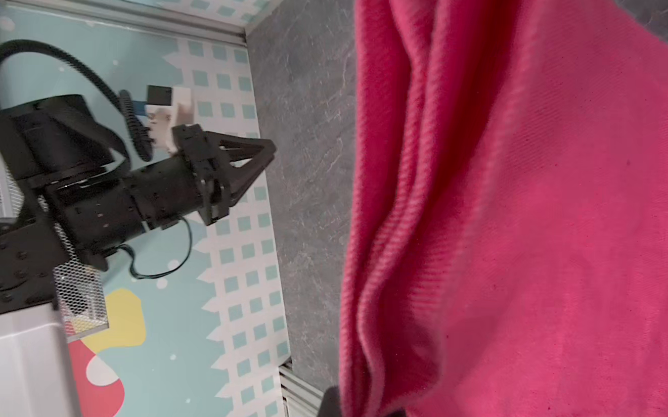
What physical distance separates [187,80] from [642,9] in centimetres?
76.0

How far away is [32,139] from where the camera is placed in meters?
0.302

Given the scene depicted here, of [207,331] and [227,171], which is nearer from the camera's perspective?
[227,171]

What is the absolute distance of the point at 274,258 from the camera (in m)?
0.826

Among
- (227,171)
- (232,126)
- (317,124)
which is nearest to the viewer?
(227,171)

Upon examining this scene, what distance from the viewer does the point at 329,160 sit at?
578 millimetres

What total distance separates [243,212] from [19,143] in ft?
1.599

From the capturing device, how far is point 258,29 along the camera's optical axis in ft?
2.349

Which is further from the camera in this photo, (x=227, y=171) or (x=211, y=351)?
(x=211, y=351)

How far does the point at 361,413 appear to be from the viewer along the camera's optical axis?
7.6 centimetres

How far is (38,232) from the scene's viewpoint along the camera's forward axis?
29.1 centimetres

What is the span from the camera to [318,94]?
586mm

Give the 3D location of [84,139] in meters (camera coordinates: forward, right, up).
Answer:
(0.321, -0.218, 0.055)

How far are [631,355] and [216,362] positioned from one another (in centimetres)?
72.1

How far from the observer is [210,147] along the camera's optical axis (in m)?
0.371

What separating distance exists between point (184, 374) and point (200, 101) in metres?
0.530

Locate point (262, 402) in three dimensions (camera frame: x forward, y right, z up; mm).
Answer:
(792, -164, -423)

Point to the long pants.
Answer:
(618, 243)
